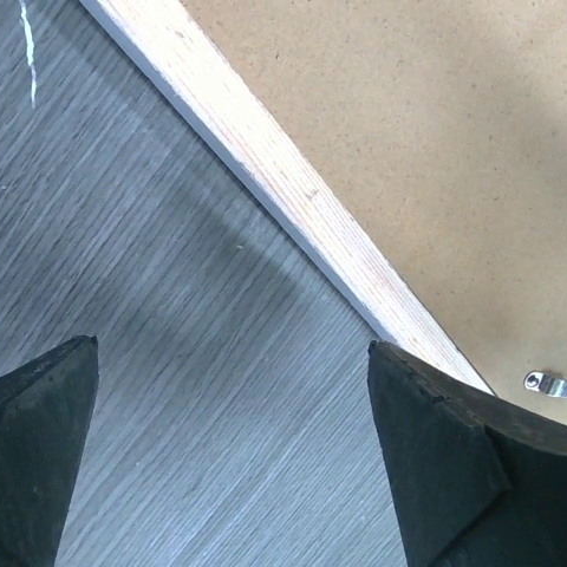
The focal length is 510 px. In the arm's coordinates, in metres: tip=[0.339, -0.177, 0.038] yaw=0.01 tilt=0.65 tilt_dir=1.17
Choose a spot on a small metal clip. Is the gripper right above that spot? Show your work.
Small metal clip: at (543, 383)
Where the gripper would land: (212, 321)
Gap right in the picture ≈ 0.130 m
Gap up in the picture ≈ -0.034 m
Picture right, in the arm's axes = (cos(yaw), sin(yaw)) = (cos(0.01), sin(0.01)) = (1.000, 0.010)
Picture up, in the arm's axes = (-sin(yaw), cos(yaw)) = (-0.010, 1.000)
Move = gap right × picture right + gap up × picture up = 0.130 × (1.000, 0.010) + (-0.034) × (-0.010, 1.000) = (0.130, -0.033) m
Target = tip + move = (0.339, -0.177) + (0.130, -0.033) = (0.469, -0.210) m
Length of the move = √(0.130² + (-0.033)²) = 0.134 m
Lined up (within 0.02 m)? 0.134 ≥ 0.02, so no
